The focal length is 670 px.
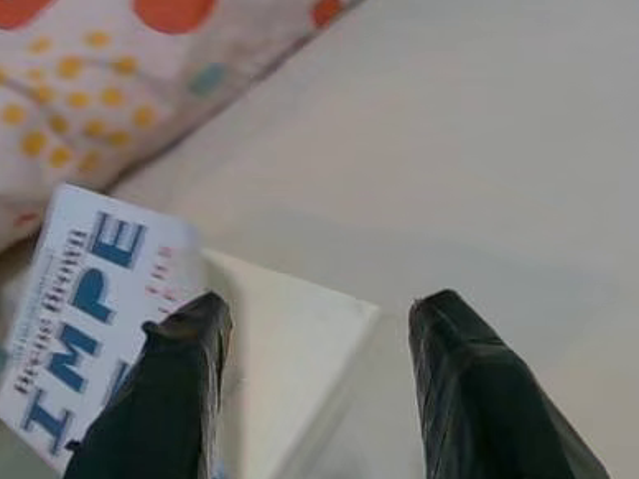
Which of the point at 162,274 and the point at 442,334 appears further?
the point at 162,274

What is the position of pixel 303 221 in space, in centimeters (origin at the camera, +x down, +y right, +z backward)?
(-1.0, -0.9, -37.3)

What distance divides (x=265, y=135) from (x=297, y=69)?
0.247 feet

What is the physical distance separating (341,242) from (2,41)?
0.271m

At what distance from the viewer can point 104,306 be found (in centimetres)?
35.0

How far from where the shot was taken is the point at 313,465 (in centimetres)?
27.1

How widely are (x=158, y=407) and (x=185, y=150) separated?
16.88 inches

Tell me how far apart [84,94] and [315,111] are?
0.154 meters

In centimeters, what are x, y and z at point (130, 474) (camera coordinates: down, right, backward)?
(2.4, -1.9, -6.6)

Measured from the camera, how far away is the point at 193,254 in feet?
1.072

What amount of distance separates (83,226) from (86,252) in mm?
16

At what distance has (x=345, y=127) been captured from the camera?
0.425 meters

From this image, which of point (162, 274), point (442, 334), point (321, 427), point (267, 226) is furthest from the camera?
point (267, 226)

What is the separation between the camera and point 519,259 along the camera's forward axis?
30.1 centimetres

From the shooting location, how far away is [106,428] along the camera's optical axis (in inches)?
2.86

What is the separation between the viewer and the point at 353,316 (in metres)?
0.298

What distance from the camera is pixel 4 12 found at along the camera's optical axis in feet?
1.447

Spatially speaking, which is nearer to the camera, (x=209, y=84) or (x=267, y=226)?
(x=267, y=226)

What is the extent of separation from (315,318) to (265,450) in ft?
0.205

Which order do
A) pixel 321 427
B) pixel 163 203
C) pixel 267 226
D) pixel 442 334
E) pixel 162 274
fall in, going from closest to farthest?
pixel 442 334
pixel 321 427
pixel 162 274
pixel 267 226
pixel 163 203

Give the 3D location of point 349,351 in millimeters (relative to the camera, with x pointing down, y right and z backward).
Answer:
(48, 12, -289)

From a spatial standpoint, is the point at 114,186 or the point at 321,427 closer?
the point at 321,427

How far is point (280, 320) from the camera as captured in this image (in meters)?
0.310
